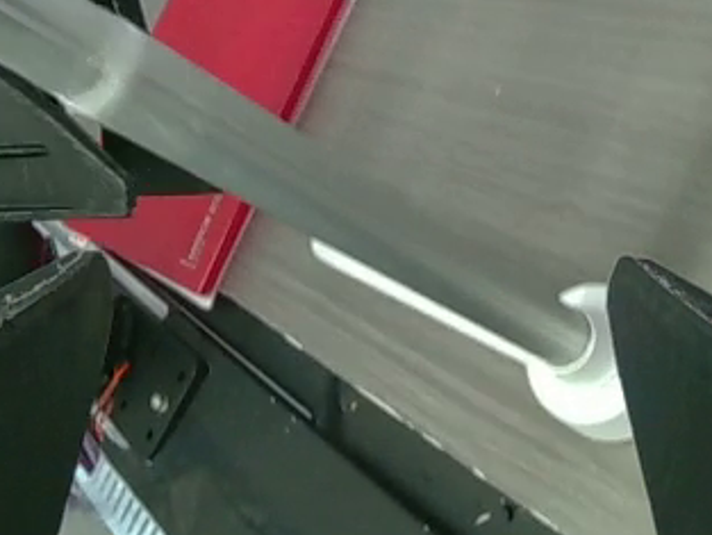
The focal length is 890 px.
Measured from the camera, the closer of pixel (694, 313) and pixel (667, 3) is pixel (694, 313).
Of pixel (303, 447) and pixel (201, 276), the camera is closer to pixel (303, 447).
Of pixel (565, 347) and pixel (135, 501), the camera is closer to pixel (565, 347).
